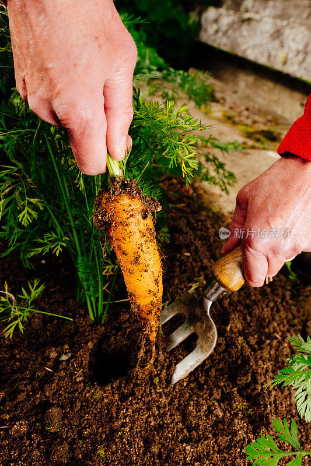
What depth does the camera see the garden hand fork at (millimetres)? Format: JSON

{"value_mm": 399}

